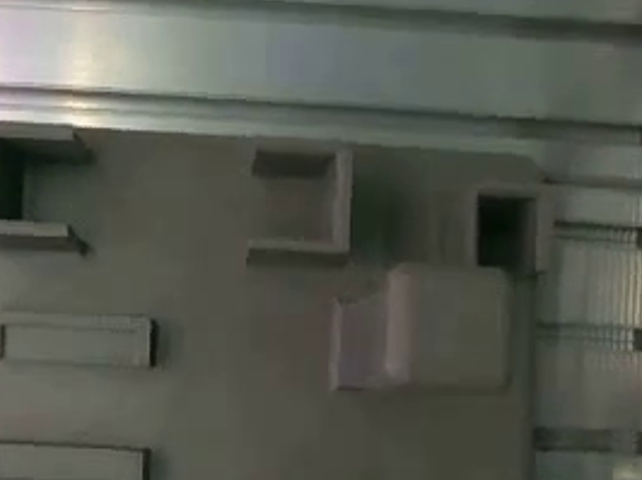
> Need depth of the grey fixture plate at (x=182, y=268) from the camera. (in inches) Roughly is fine.
14
> Are the camera and the point at (x=119, y=232) separated by more than 27 inches?
No
> Give me the depth of the point at (x=616, y=198). (in inches) Roughly is fine.
15
> Depth estimate for the point at (x=445, y=273), please. (in inches) Roughly is fine.
9
> Find the distance between the point at (x=358, y=348) and the grey fixture plate at (x=182, y=268). (in inches) Roughly is fine.
3
> Does the point at (x=382, y=346) lie beyond 4 inches of the camera?
Yes
> Is the point at (x=358, y=348) more in the foreground than the point at (x=109, y=215)?
Yes
